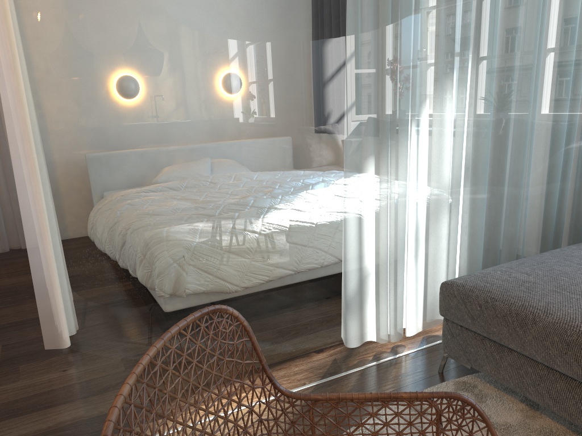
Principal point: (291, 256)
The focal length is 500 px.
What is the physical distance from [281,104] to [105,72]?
0.55 metres

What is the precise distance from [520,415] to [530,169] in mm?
1141

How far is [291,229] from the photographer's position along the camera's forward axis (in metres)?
1.80

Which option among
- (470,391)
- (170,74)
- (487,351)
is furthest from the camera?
(470,391)

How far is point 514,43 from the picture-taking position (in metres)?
2.08

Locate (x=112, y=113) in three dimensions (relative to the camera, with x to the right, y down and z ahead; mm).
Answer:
(-510, -407, 1434)

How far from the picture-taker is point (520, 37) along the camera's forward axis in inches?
81.9

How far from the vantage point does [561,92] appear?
227cm

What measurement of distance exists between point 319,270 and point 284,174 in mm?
398

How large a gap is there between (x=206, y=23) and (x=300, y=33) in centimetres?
32

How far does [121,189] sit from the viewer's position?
4.91ft

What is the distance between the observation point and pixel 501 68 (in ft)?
6.80

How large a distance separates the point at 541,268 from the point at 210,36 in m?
1.44

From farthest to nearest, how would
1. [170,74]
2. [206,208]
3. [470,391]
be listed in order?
[470,391]
[206,208]
[170,74]

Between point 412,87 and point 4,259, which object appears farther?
point 4,259

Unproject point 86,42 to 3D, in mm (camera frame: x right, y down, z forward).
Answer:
(-554, -579, 1362)

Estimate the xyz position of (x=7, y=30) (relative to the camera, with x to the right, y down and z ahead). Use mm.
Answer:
(-718, -571, 1274)

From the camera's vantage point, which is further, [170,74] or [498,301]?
[498,301]

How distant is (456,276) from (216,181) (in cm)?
121

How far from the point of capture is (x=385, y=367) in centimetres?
212

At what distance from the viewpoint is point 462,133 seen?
6.76 ft

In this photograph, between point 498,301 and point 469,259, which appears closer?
point 498,301

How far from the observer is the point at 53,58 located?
1.34 metres
